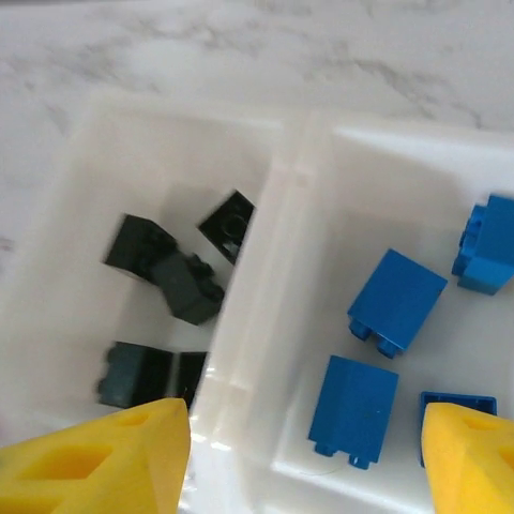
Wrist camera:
A tight bounding box around the blue brick at (493, 241) must grow to also include the blue lego at (358, 391). Which side edge has to be pushed outward, the right or left one?
left

Between the blue lego at (358, 391) and the blue brick at (493, 241), which has the smaller pixel column number, counting from the image's left edge: the blue brick at (493, 241) or the blue lego at (358, 391)?
the blue lego

